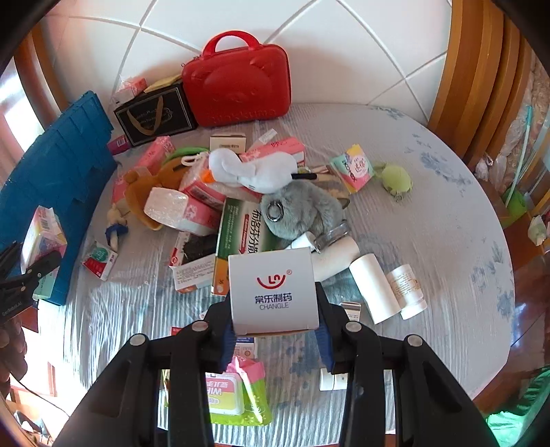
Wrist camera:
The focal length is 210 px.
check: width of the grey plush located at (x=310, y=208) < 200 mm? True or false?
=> True.
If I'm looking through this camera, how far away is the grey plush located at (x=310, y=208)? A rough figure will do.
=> ~288 mm.
